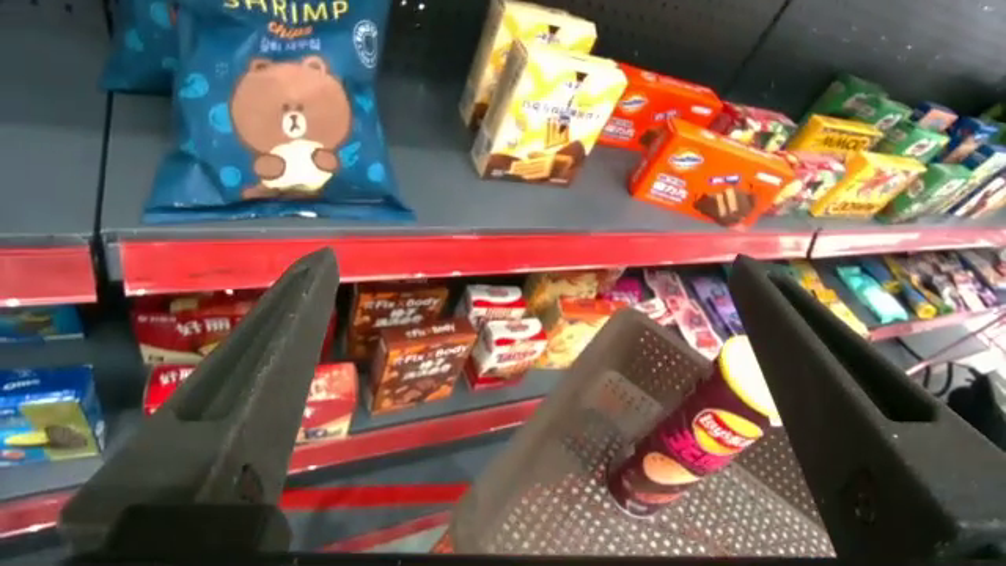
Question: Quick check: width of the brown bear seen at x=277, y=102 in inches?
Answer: approx. 3 inches

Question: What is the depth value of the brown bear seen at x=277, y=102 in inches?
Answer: approx. 14 inches

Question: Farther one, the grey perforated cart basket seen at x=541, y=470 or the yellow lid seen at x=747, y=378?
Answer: the grey perforated cart basket

